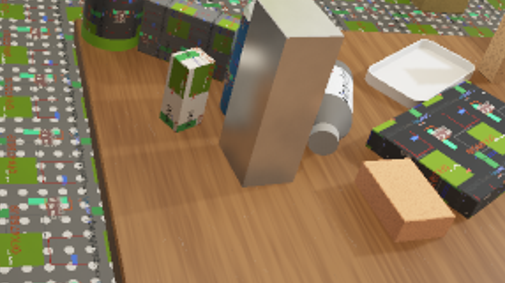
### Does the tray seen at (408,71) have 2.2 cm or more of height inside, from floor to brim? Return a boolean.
false

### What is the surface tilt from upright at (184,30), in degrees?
0 deg

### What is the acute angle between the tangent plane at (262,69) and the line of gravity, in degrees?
0 deg

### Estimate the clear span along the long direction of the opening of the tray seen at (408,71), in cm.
14.7 cm

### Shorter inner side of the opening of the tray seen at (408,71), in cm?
7.6 cm

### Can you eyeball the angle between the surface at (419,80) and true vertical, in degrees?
90 deg

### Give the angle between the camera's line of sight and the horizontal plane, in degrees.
36 deg

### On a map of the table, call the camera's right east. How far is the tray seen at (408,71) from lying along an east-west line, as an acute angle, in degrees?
49 deg

